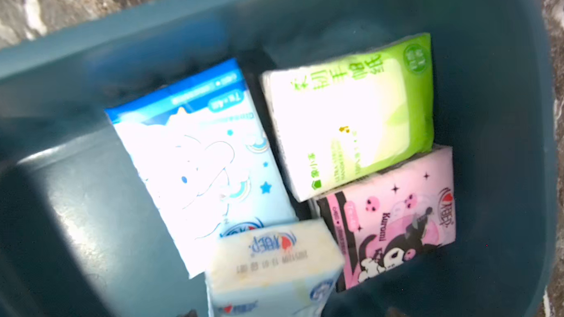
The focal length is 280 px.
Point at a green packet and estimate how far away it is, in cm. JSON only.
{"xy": [349, 115], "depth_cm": 11.4}
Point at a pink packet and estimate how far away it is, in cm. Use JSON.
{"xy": [391, 220], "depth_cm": 13.0}
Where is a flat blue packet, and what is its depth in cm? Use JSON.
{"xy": [196, 153], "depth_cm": 11.0}
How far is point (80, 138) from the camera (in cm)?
12.4
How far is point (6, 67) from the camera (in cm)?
6.2
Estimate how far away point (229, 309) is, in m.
0.10
